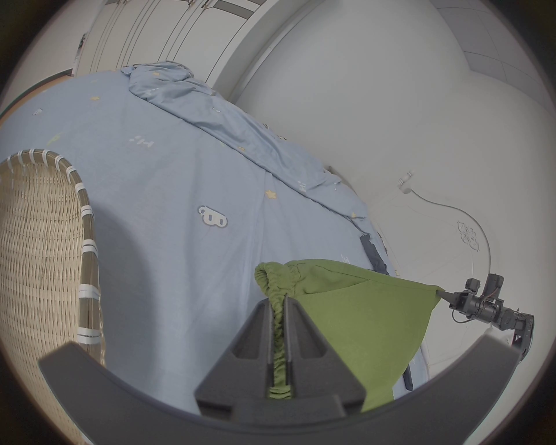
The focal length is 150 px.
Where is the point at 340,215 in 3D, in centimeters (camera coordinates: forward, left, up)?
(67.2, -29.2, 3.4)

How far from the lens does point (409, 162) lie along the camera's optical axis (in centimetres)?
105.4

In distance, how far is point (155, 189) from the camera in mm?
188

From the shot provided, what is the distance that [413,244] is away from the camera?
2.664 ft

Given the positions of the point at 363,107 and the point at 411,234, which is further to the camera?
the point at 363,107

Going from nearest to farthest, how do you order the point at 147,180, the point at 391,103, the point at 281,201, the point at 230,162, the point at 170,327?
1. the point at 170,327
2. the point at 147,180
3. the point at 230,162
4. the point at 281,201
5. the point at 391,103

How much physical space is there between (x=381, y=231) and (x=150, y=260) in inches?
53.34

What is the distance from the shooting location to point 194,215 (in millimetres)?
211

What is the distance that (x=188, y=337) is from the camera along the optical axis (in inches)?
4.63

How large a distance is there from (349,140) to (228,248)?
164.5 centimetres

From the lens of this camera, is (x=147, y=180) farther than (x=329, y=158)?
No

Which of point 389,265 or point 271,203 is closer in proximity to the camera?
point 271,203

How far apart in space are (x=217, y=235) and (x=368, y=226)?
83.4cm

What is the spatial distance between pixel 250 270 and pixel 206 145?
32.7 cm

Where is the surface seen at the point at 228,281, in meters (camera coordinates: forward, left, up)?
(0.188, 0.066, -0.078)

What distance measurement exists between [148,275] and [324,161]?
1693 millimetres

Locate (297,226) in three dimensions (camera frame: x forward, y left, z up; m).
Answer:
(0.377, -0.048, -0.010)

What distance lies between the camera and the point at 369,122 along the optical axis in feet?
3.874

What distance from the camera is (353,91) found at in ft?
3.276

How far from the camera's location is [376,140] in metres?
1.311

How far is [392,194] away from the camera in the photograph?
1102 millimetres

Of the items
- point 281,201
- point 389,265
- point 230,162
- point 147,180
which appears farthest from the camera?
point 389,265

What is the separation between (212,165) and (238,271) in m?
0.239
